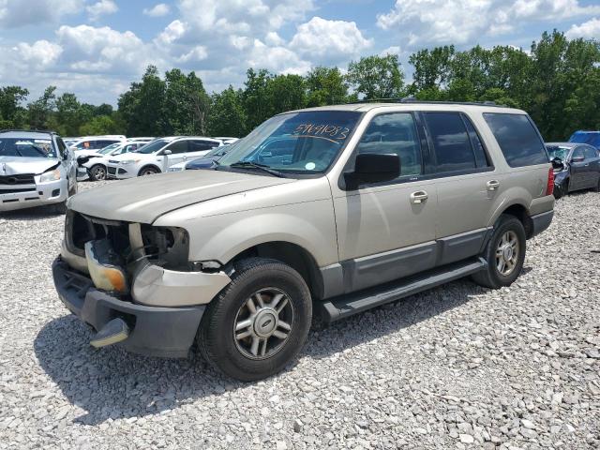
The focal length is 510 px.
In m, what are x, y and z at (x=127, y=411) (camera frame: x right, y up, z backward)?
(-1.11, -1.20, -3.25)

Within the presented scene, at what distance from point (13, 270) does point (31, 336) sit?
253 cm

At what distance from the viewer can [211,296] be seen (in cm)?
319

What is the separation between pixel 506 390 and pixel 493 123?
2955 mm

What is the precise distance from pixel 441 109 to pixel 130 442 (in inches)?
151

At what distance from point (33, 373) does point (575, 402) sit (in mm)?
3825

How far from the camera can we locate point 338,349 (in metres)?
4.10

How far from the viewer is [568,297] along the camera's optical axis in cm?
530

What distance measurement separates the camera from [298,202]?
359 centimetres

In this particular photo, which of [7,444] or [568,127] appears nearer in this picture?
[7,444]

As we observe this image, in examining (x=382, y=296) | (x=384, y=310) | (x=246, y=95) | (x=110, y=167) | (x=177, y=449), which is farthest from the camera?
(x=246, y=95)

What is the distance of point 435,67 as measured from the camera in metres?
73.3

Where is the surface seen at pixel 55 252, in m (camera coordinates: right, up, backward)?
(-3.58, -0.41, -7.41)

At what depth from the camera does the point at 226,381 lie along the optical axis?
11.8ft

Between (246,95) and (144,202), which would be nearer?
(144,202)

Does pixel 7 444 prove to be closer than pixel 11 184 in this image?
Yes

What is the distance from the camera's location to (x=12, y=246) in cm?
785

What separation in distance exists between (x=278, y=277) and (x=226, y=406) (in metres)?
0.90

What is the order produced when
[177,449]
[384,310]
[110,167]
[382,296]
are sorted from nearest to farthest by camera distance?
[177,449] < [382,296] < [384,310] < [110,167]

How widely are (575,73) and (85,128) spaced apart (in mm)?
66457

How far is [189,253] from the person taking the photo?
314 centimetres

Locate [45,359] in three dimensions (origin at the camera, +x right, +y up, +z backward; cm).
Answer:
(-200, -105, -396)

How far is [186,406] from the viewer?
331 centimetres
